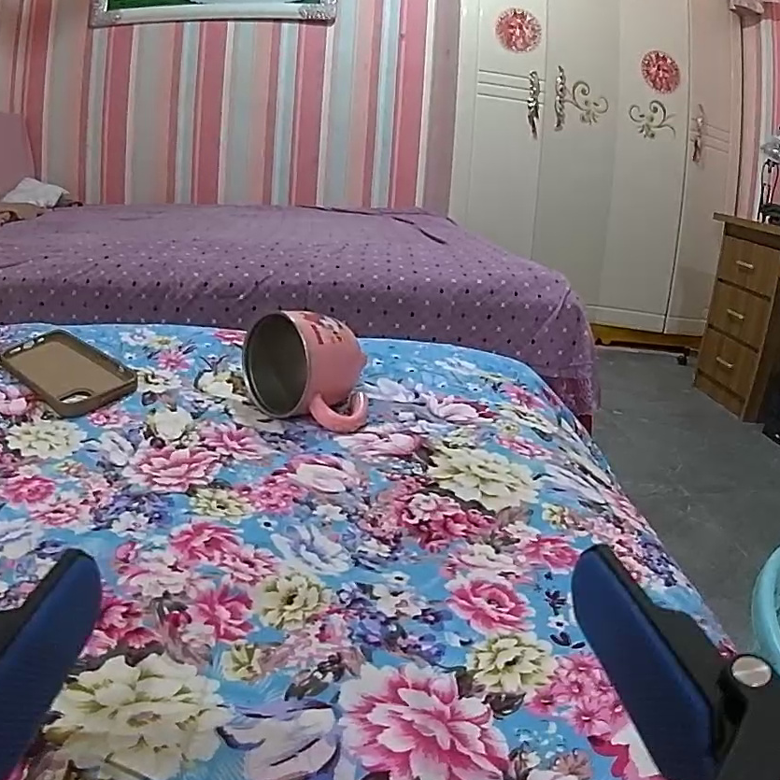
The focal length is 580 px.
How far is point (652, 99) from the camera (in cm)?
219.2
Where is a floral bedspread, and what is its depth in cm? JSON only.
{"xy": [339, 735], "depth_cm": 17.9}
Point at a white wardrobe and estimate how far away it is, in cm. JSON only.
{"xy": [588, 61], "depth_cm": 214.5}
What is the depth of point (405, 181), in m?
2.93
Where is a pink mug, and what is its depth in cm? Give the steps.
Position in the image: (303, 361)
Opposite edges: (245, 371), (361, 371)
Span in the image = 361 − 245 = 116 px
Actual span ≈ 9.2 cm
Distance from the camera = focal length × actual span / span in the image = 580 × 9.2 / 116 = 46.0 cm
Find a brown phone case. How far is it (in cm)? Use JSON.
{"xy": [69, 373], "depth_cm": 46.3}
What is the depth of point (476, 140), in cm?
228.4
